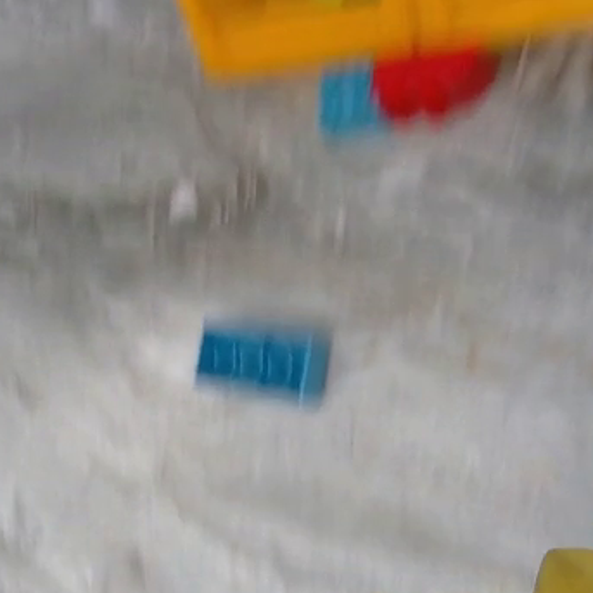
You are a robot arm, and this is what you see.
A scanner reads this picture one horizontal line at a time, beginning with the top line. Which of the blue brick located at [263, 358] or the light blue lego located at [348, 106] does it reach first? The light blue lego
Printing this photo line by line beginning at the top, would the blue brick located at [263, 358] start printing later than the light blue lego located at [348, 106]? Yes
